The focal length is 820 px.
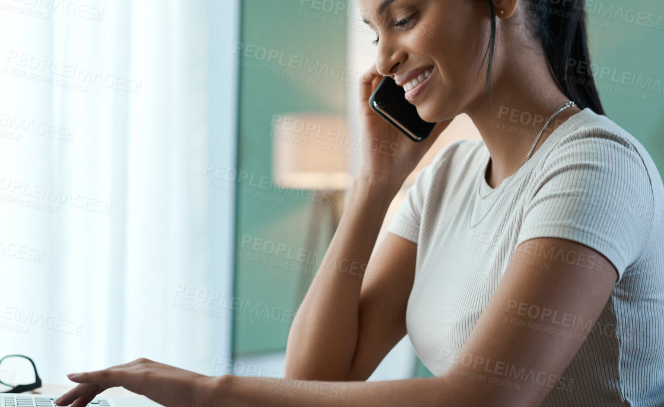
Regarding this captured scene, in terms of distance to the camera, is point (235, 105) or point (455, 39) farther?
point (235, 105)

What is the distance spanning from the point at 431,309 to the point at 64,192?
5.40 ft

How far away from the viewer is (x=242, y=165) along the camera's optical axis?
3627 mm

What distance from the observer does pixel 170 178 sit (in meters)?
3.04

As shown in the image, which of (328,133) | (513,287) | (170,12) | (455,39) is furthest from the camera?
(328,133)

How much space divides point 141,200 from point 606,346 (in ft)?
6.93

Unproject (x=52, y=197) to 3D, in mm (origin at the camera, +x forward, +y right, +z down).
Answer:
(2502, -861, -18)

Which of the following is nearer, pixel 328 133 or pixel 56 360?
pixel 56 360

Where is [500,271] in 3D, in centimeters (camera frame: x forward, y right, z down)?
(114, 23, 9)

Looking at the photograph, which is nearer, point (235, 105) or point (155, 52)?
point (155, 52)

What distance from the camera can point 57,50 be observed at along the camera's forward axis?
2519 mm

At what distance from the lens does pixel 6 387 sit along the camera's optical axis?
144cm

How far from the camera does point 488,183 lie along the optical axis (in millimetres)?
1366

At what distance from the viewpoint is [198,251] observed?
3195 mm

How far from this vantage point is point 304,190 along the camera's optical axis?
3.73 meters

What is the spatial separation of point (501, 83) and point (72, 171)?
1.71 m

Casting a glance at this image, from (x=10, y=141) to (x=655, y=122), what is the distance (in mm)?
2218

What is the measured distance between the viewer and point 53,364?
2.53m

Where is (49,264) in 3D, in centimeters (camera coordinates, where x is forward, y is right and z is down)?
(250, -87, 19)

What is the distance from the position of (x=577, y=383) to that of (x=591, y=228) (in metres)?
0.24

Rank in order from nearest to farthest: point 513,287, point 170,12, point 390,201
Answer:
1. point 513,287
2. point 390,201
3. point 170,12

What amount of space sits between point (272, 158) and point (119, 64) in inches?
41.9

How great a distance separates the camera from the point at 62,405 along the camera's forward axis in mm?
1031
